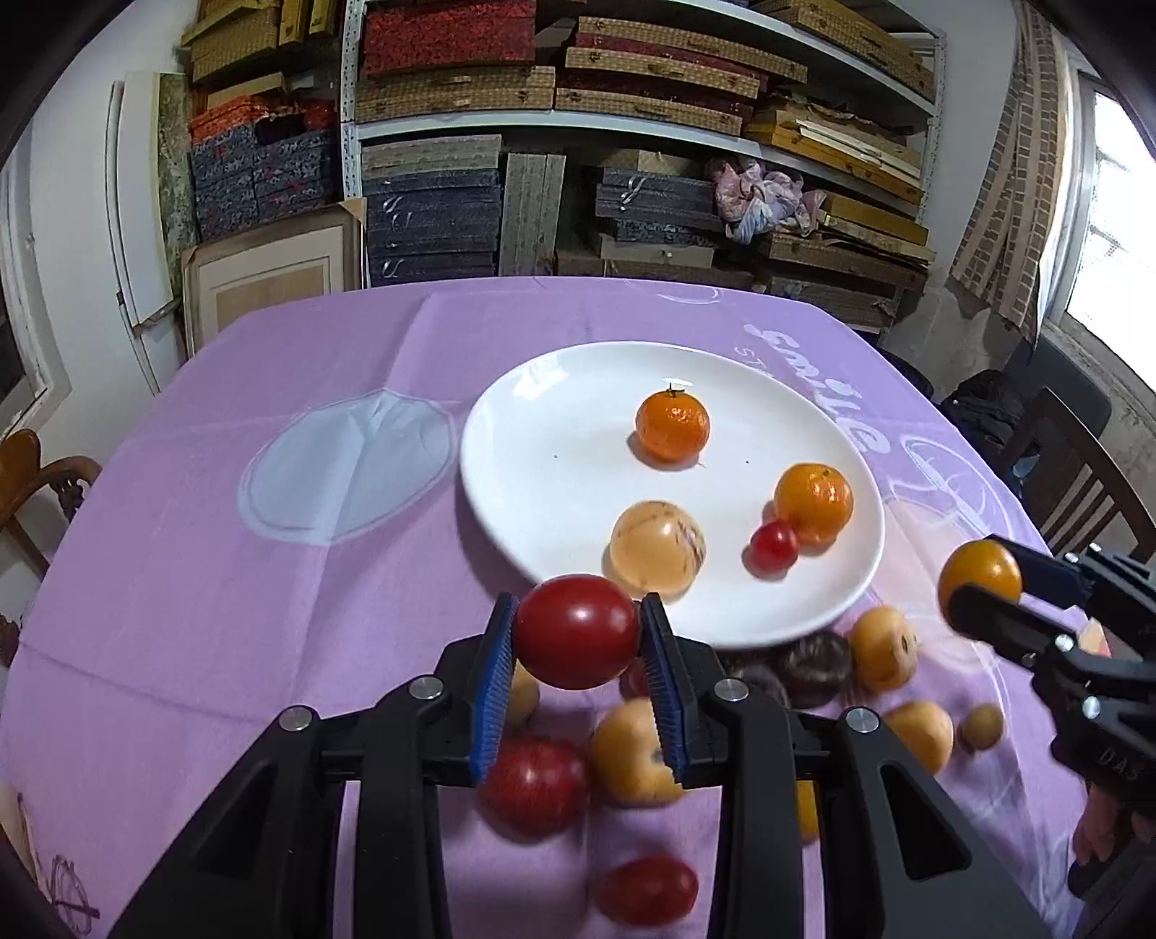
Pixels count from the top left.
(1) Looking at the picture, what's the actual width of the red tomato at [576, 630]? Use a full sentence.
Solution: The real-world width of the red tomato at [576, 630] is close to 3.1 cm.
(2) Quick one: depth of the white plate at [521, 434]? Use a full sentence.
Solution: The estimated depth of the white plate at [521, 434] from the camera is 28.3 cm.
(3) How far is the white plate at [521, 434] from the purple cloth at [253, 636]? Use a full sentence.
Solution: The segment joining the white plate at [521, 434] and the purple cloth at [253, 636] has a length of 20.3 cm.
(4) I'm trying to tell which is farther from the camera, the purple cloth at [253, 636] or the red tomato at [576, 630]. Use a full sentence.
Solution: Of the two, the purple cloth at [253, 636] and the red tomato at [576, 630], the farther is the purple cloth.
